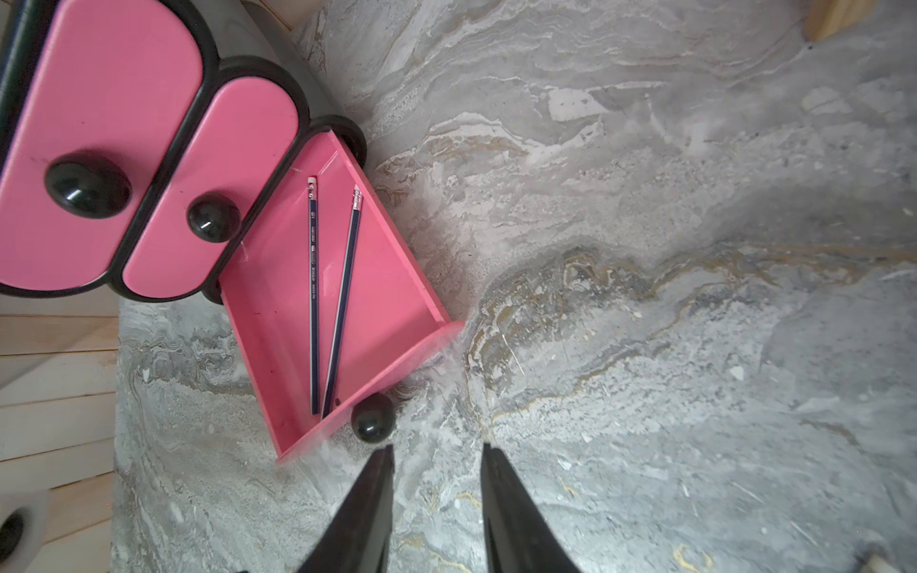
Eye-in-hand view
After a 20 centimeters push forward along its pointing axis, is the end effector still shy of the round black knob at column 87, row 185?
nope

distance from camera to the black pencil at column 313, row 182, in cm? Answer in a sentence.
The black pencil at column 313, row 182 lies at roughly 28.4 centimeters from the camera.

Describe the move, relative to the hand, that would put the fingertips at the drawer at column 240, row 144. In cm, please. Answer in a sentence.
My fingers reach the drawer at column 240, row 144 once I move 13.0 centimeters to the left, 7.0 centimeters up and 15.8 centimeters forward.

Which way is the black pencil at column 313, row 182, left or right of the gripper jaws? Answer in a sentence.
To line up with the black pencil at column 313, row 182, the gripper must shift left.

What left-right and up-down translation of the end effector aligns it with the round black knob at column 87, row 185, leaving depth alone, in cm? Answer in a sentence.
The gripper is lined up with the round black knob at column 87, row 185 once it moves 17.6 centimeters to the left and 5.7 centimeters up.

